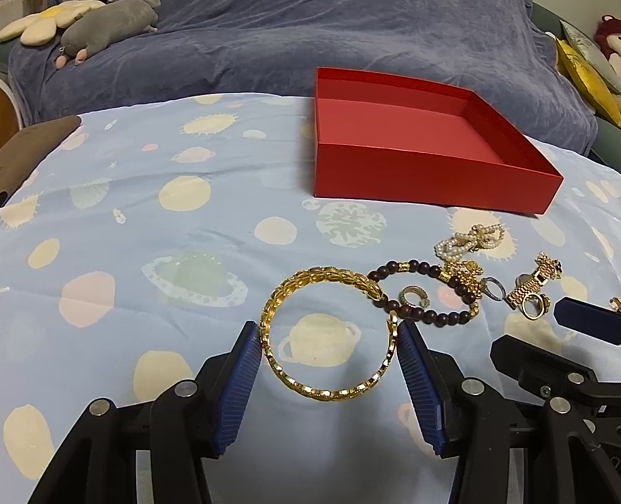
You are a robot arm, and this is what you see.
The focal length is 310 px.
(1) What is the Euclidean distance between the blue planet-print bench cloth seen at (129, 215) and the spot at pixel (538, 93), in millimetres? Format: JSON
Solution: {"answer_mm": 1236}
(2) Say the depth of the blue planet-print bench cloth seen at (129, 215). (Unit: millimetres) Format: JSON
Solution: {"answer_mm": 220}
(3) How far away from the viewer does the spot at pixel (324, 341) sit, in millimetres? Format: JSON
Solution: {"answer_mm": 165}
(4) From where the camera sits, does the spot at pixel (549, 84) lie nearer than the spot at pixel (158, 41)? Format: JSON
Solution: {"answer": false}
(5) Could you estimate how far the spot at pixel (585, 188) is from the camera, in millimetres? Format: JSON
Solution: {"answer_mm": 338}
